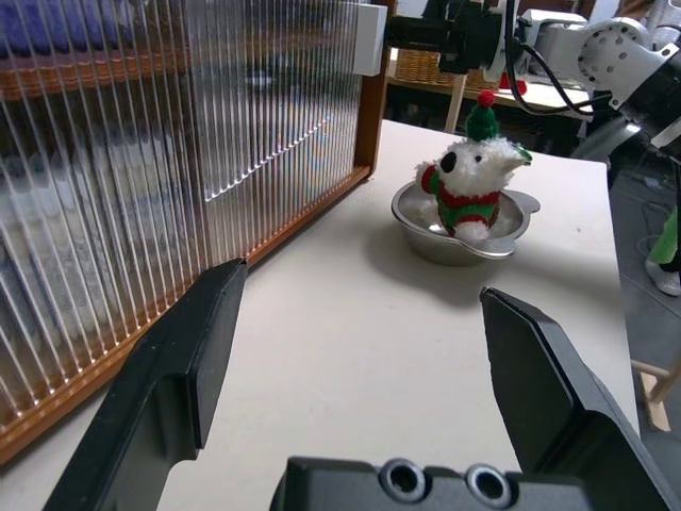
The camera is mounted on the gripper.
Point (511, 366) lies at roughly 3.6 inches from the camera.
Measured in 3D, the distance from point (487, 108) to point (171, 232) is 9.7 inches.
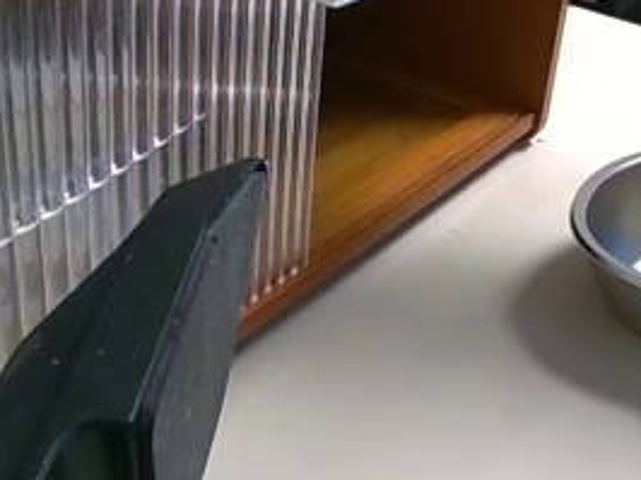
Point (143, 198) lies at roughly 10.8 inches from the camera.
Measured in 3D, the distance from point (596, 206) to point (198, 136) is 7.4 inches.
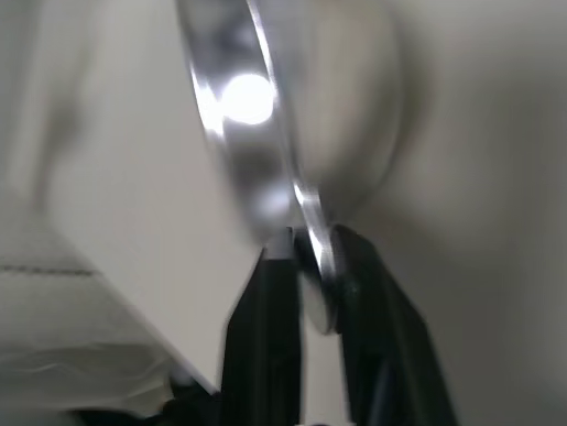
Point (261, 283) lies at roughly 3.4 inches from the camera.
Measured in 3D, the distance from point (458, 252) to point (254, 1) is 3.6 inches.
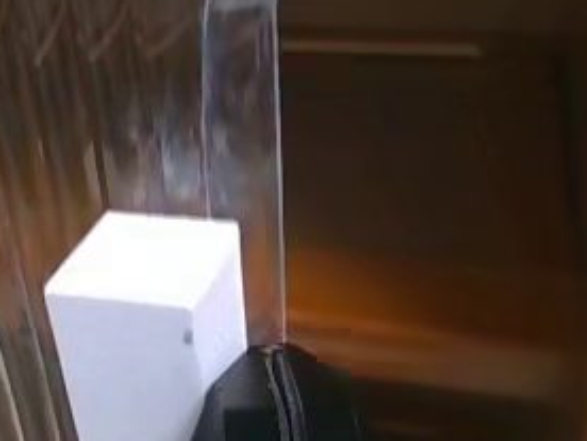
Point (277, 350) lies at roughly 3.9 inches from the camera.
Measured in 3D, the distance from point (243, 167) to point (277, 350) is 0.9 inches.
